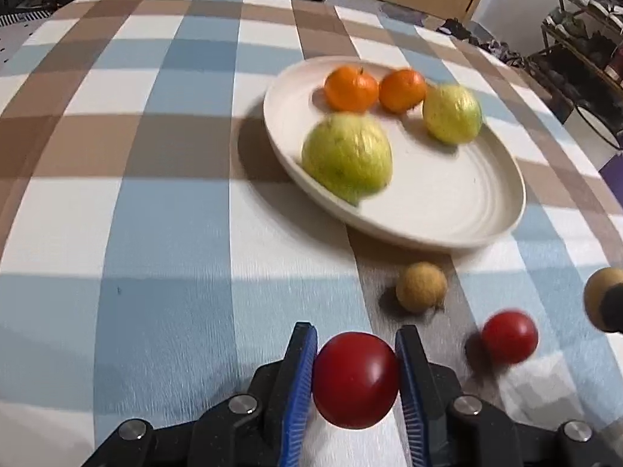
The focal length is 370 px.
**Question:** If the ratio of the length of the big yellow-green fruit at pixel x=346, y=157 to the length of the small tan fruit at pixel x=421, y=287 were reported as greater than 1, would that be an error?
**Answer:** no

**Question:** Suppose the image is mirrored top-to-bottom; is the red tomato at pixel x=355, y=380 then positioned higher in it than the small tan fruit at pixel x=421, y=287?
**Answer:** yes

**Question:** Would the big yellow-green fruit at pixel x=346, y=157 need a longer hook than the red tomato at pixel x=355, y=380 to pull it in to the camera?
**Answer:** yes

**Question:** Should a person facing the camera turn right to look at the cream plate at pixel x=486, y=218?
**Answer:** no

